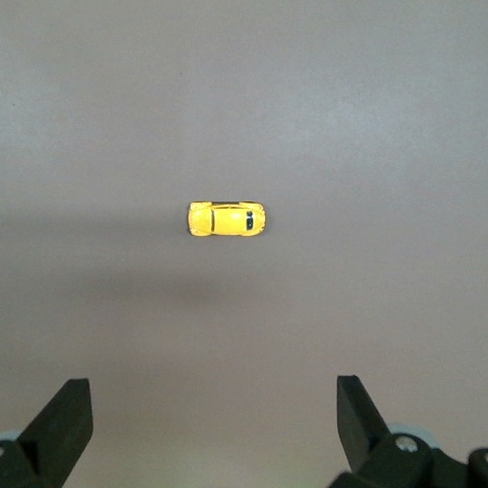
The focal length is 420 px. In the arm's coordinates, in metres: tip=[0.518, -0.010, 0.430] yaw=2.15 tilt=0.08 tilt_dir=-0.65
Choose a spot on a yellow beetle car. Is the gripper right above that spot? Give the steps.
Yellow beetle car: at (241, 219)
Spot straight below the gripper: (255, 232)
Gap right in the image ≈ -0.018 m
Gap up in the image ≈ 0.019 m
Image right, in the arm's axes = (cos(yaw), sin(yaw)) = (cos(2.15), sin(2.15)) = (-0.547, 0.837)
Image up, in the arm's axes = (-sin(yaw), cos(yaw)) = (-0.837, -0.547)
Move = gap right × image right + gap up × image up = -0.018 × (-0.547, 0.837) + 0.019 × (-0.837, -0.547) = (-0.006, -0.025) m
New position = tip + move = (0.518, -0.010) + (-0.006, -0.025) = (0.512, -0.035) m
Distance to move = √((-0.006)² + (-0.025)²) = 0.026 m
Lined up (within 0.02 m)? 0.026 ≥ 0.02, so no
